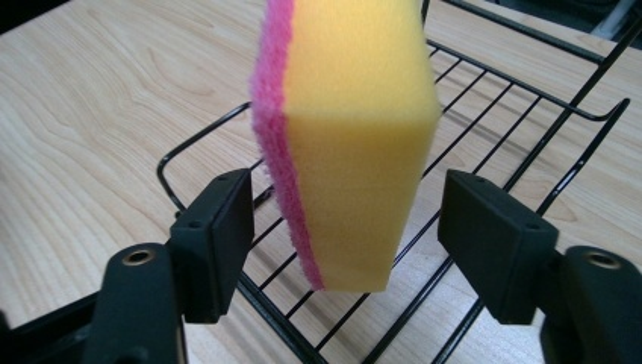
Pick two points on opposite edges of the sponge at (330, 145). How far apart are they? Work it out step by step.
Physical span: about 2.8 cm
Opposite edges: (261, 145), (429, 145)
Span in the image = 429 - 261 = 168 px
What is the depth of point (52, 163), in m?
0.240
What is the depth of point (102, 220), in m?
0.210
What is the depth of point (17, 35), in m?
0.335
